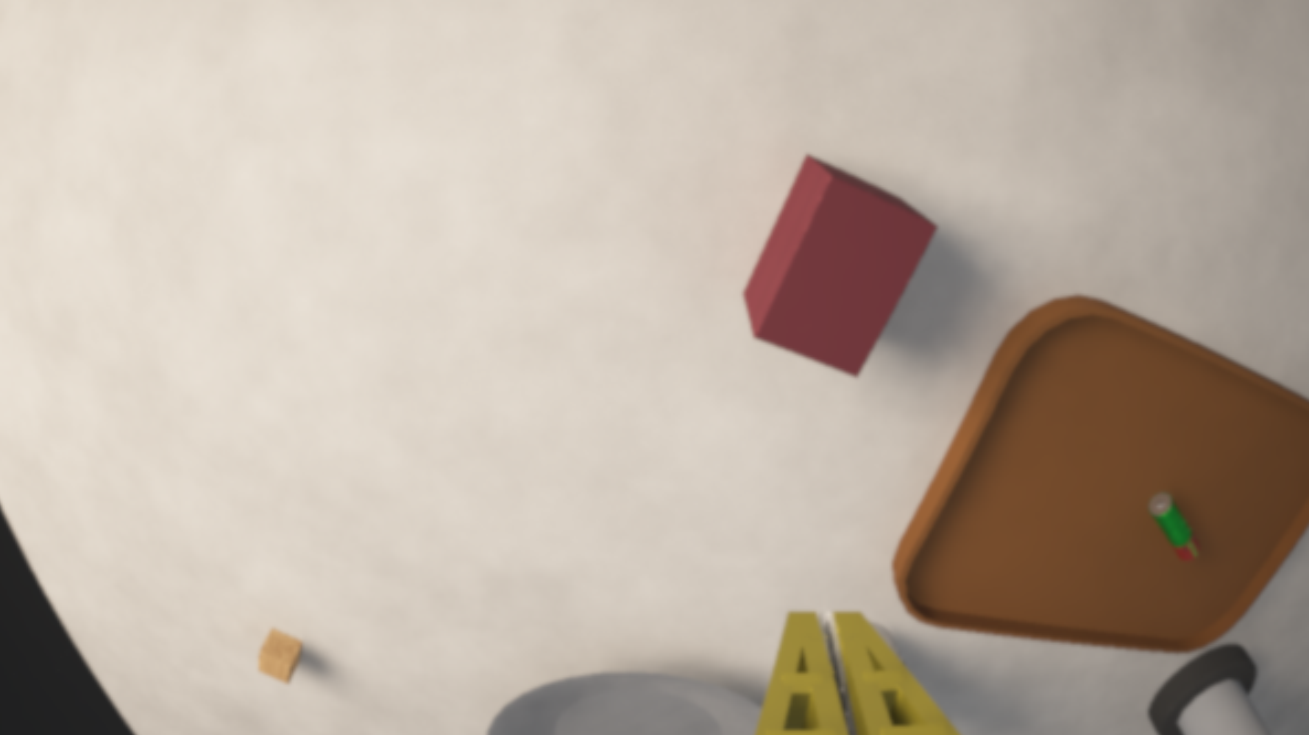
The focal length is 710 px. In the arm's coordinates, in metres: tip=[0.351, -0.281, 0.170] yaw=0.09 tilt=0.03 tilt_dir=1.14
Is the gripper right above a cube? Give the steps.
Cube: at (279, 656)
Where the gripper would land: (731, 246)
Gap right in the picture ≈ -0.241 m
Gap up in the picture ≈ -0.221 m
Picture right, in the arm's axes = (cos(yaw), sin(yaw)) = (cos(0.09), sin(0.09)) = (0.996, 0.090)
Picture up, in the arm's axes = (-sin(yaw), cos(yaw)) = (-0.090, 0.996)
Move = gap right · picture right + gap up · picture up = -0.241 · (0.996, 0.090) + (-0.221) · (-0.090, 0.996) = (-0.220, -0.242) m
New position = tip + move = (0.351, -0.281) + (-0.220, -0.242) = (0.131, -0.523) m
Length of the move = √((-0.220)² + (-0.242)²) = 0.327 m
Lined up (within 0.02 m)? 0.327 ≥ 0.02, so no
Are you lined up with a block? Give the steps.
Block: at (835, 268)
Where the gripper would land: (731, 246)
Gap right in the picture ≈ 0.029 m
Gap up in the picture ≈ 0.006 m (measured in the arm's xy plane; from this camera angle, the point appears below the landing spot)
Picture right, in the arm's axes = (cos(yaw), sin(yaw)) = (cos(0.09), sin(0.09)) = (0.996, 0.090)
Picture up, in the arm's axes = (-sin(yaw), cos(yaw)) = (-0.090, 0.996)
Move = gap right · picture right + gap up · picture up = 0.029 · (0.996, 0.090) + 0.006 · (-0.090, 0.996) = (0.028, 0.009) m
New position = tip + move = (0.351, -0.281) + (0.028, 0.009) = (0.379, -0.272) m
Length of the move = √(0.028² + 0.009²) = 0.029 m
Lined up (within 0.02 m)? 0.029 ≥ 0.02, so no
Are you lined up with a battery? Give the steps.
Battery: at (1173, 526)
Where the gripper would land: (731, 246)
Gap right in the picture ≈ 0.235 m
Gap up in the picture ≈ -0.120 m
Picture right, in the arm's axes = (cos(yaw), sin(yaw)) = (cos(0.09), sin(0.09)) = (0.996, 0.090)
Picture up, in the arm's axes = (-sin(yaw), cos(yaw)) = (-0.090, 0.996)
Move = gap right · picture right + gap up · picture up = 0.235 · (0.996, 0.090) + (-0.120) · (-0.090, 0.996) = (0.245, -0.098) m
New position = tip + move = (0.351, -0.281) + (0.245, -0.098) = (0.596, -0.379) m
Length of the move = √(0.245² + (-0.098)²) = 0.264 m
Lined up (within 0.02 m)? 0.264 ≥ 0.02, so no
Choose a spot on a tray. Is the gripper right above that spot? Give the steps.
Tray: at (1093, 480)
Where the gripper would land: (731, 246)
Gap right in the picture ≈ 0.183 m
Gap up in the picture ≈ -0.100 m
Picture right, in the arm's axes = (cos(yaw), sin(yaw)) = (cos(0.09), sin(0.09)) = (0.996, 0.090)
Picture up, in the arm's axes = (-sin(yaw), cos(yaw)) = (-0.090, 0.996)
Move = gap right · picture right + gap up · picture up = 0.183 · (0.996, 0.090) + (-0.100) · (-0.090, 0.996) = (0.191, -0.083) m
New position = tip + move = (0.351, -0.281) + (0.191, -0.083) = (0.542, -0.364) m
Length of the move = √(0.191² + (-0.083)²) = 0.208 m
Lined up (within 0.02 m)? 0.208 ≥ 0.02, so no
